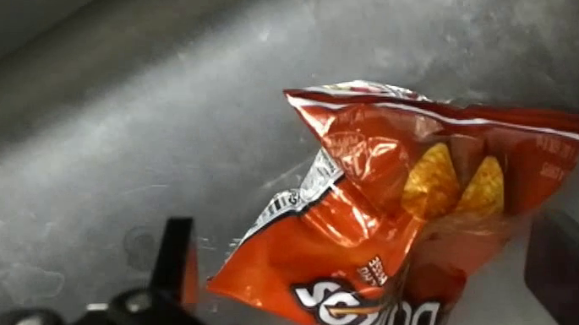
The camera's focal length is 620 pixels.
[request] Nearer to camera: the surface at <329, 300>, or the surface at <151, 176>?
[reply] the surface at <329, 300>
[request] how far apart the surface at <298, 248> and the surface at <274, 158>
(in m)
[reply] 0.059 m
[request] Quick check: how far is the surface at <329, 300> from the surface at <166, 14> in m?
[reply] 0.150 m
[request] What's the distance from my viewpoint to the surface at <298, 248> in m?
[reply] 0.257 m
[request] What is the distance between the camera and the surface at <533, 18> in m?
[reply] 0.276 m
